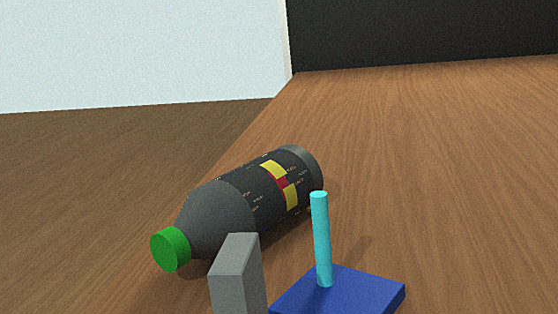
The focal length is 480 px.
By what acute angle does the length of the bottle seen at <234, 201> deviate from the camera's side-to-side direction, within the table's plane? around 52°
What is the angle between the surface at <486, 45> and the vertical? around 0°
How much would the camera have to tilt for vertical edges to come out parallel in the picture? around 19°
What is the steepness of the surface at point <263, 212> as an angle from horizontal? around 80°
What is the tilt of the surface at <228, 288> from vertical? around 0°
